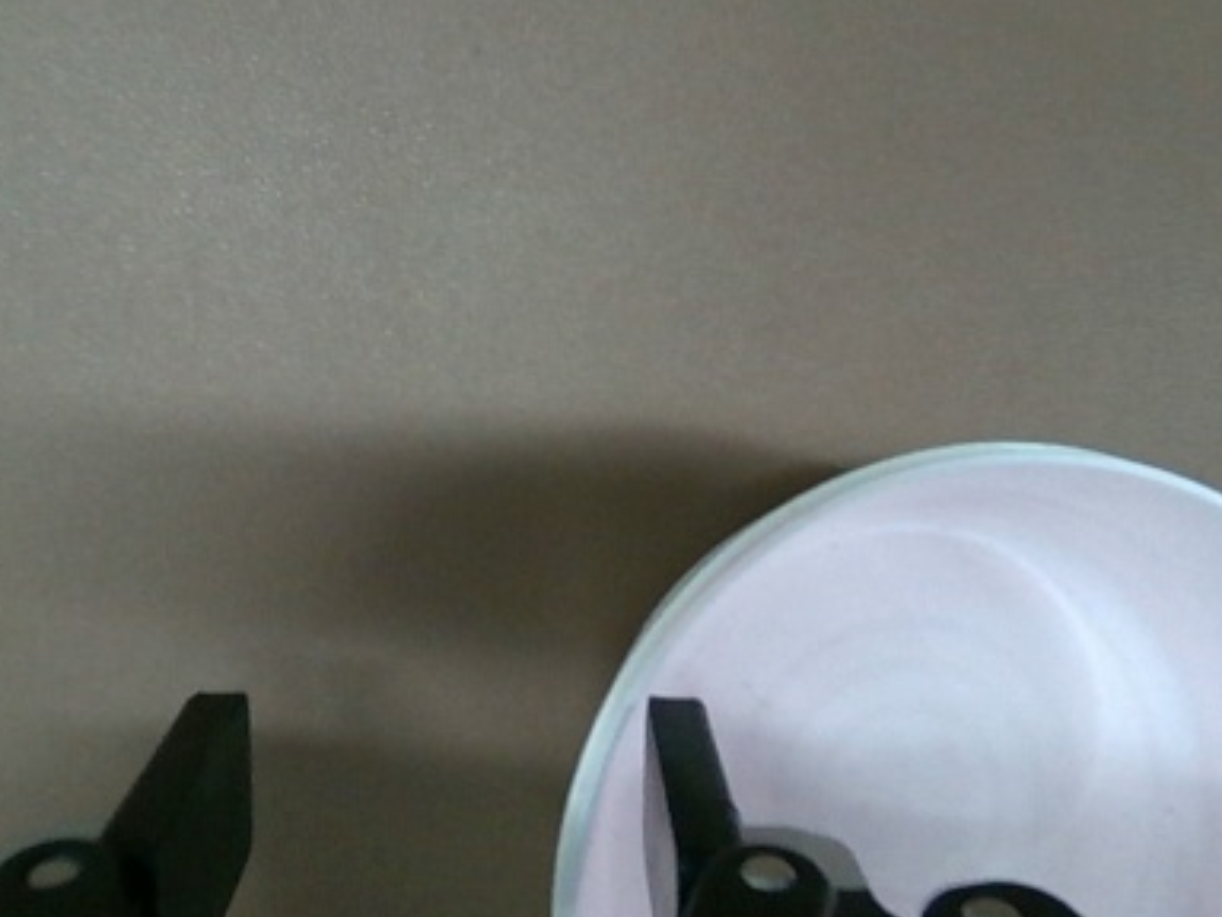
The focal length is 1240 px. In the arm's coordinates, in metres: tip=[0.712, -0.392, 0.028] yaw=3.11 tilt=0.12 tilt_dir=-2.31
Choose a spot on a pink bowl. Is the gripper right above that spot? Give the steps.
Pink bowl: pixel (1089, 753)
Going straight down, the gripper lands at: (441, 679)
Error right in the image ≈ 0.103 m
Error up in the image ≈ -0.014 m
Image right, in the arm's axes = (cos(yaw), sin(yaw)) = (cos(3.11), sin(3.11)) = (-1.000, 0.032)
Image up, in the arm's axes = (-sin(yaw), cos(yaw)) = (-0.032, -1.000)
Move = error right * image right + error up * image up = 0.103 * (-1.000, 0.032) + (-0.014) * (-0.032, -1.000) = (-0.103, 0.017) m
New position = tip + move = (0.712, -0.392) + (-0.103, 0.017) = (0.609, -0.375) m
Distance to move = sqrt((-0.103)^2 + 0.017^2) = 0.104 m
Lined up (within 0.02 m)? 0.104 >= 0.02, so no
